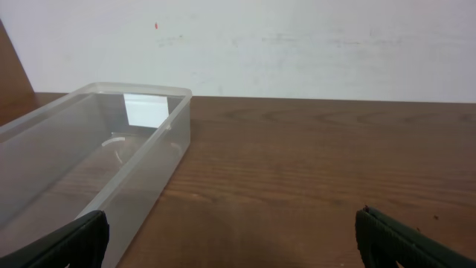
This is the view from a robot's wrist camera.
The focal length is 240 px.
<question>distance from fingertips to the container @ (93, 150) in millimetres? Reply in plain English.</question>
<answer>Distance is 399mm.</answer>
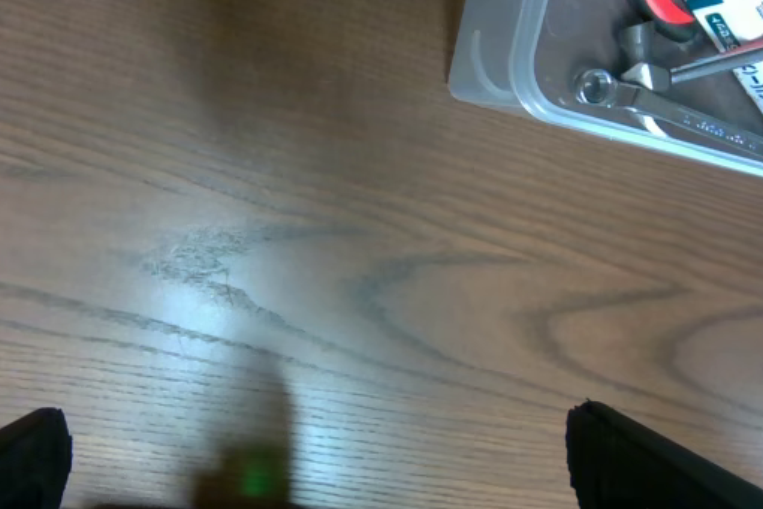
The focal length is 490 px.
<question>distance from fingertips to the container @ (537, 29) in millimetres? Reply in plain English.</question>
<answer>Distance is 138mm.</answer>
